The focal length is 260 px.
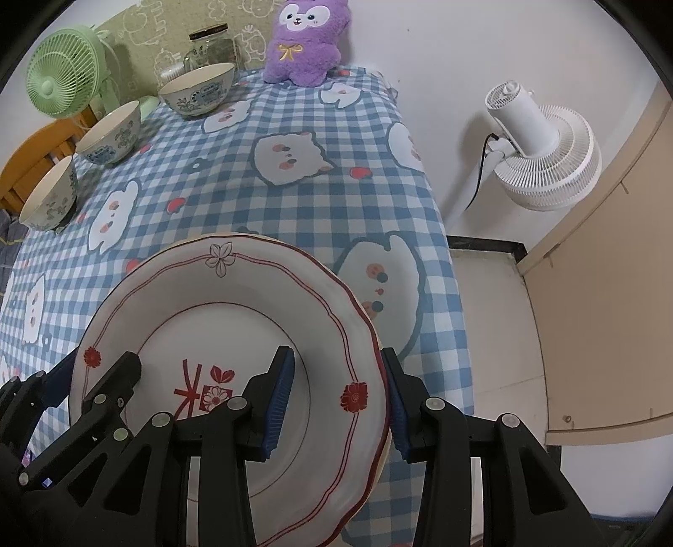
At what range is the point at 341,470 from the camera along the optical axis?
8.6cm

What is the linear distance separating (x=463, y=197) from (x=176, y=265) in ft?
2.072

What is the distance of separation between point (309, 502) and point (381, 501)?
8.1cm

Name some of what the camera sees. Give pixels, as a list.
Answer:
- white fan (543, 147)

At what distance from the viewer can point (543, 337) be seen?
2.924ft

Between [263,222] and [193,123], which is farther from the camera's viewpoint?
[193,123]

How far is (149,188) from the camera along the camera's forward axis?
0.767 ft

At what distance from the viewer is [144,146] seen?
10.86 inches

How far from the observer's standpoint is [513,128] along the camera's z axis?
337mm

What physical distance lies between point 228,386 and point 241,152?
0.248 meters

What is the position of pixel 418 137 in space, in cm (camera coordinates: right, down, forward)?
(22.0, -39.8, 57.6)

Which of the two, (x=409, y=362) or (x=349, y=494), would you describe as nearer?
(x=349, y=494)

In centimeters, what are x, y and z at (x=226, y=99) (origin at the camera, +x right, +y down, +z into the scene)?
(-18.5, -32.3, 32.6)

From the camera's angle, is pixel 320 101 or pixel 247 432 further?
pixel 320 101

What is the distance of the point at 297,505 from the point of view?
0.082 metres

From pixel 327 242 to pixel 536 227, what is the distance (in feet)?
3.826

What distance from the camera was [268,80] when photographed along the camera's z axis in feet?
1.129

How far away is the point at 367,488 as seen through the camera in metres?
0.077
